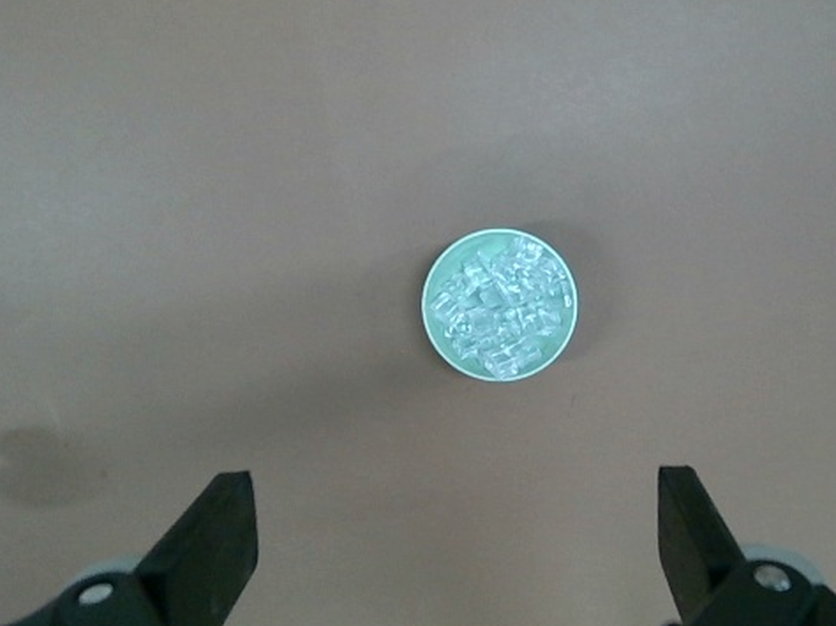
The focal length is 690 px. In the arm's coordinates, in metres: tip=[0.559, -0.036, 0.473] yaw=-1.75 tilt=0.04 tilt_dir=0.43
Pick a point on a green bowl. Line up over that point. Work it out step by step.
Green bowl: at (489, 242)
Where the gripper would land: (496, 257)
Offset right in the image ≈ -0.006 m
Offset up in the image ≈ 0.014 m
Image right, in the arm's axes = (cos(yaw), sin(yaw)) = (cos(-1.75), sin(-1.75)) = (-0.178, -0.984)
Image up, in the arm's axes = (-sin(yaw), cos(yaw)) = (0.984, -0.178)
Move = offset right · image right + offset up · image up = -0.006 · (-0.178, -0.984) + 0.014 · (0.984, -0.178) = (0.015, 0.003) m
Goal = tip + move = (0.559, -0.036) + (0.015, 0.003) = (0.574, -0.033) m
Distance to move = √(0.015² + 0.003²) = 0.015 m
Lined up to begin with (within 0.02 m)? 0.015 < 0.02, so yes
